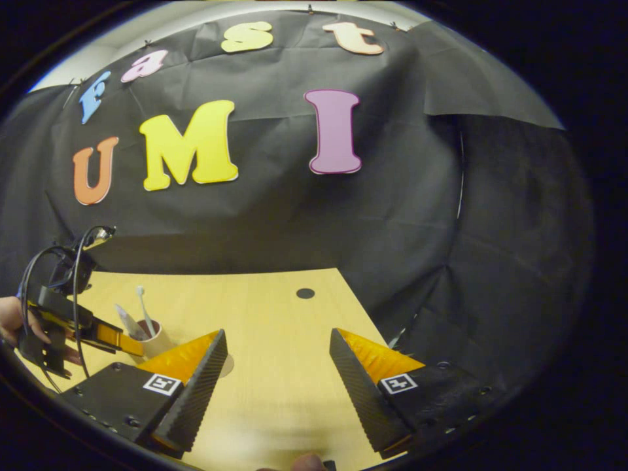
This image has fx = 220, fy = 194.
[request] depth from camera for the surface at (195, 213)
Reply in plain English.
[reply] From where the picture was taken, the surface at (195, 213) is about 592 mm away.
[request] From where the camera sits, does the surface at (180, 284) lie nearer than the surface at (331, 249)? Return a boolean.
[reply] true
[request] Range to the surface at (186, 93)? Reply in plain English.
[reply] The z-distance from the camera to the surface at (186, 93) is 447 mm.
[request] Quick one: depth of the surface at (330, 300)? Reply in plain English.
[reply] From the look of it, the surface at (330, 300) is 562 mm from the camera.
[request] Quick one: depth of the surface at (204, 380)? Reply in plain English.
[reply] From the viewpoint of this photo, the surface at (204, 380) is 73 mm away.
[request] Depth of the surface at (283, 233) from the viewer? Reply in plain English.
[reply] The surface at (283, 233) sits 672 mm from the camera.
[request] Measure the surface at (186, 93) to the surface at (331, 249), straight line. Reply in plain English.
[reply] The surface at (331, 249) lies at a distance from the surface at (186, 93) of about 801 mm.
